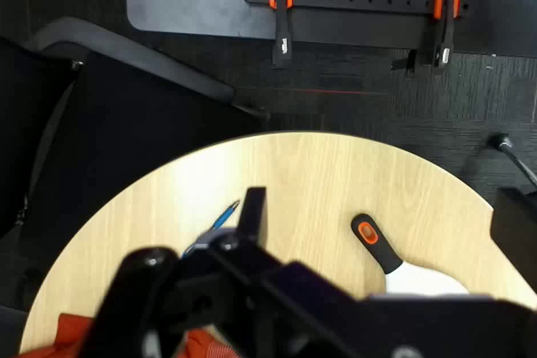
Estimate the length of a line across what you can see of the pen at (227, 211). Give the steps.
True size ≈ 6.1 cm
Opposite edges: (213, 229), (238, 199)
Size in pixels = sqrt((238 - 213)^2 + (229 - 199)^2) = 39 px
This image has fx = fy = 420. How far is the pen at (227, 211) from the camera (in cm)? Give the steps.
Distance from the camera = focal length * true size / size in pixels = 420 * 6.1 / 39 = 65.7 cm
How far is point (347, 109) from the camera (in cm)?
146.4
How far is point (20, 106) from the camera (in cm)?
70.3
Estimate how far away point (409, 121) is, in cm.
148.7
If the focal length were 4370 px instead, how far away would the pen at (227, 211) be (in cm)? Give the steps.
Distance from the camera = focal length * true size / size in pixels = 4370 * 6.1 / 39 = 683.5 cm
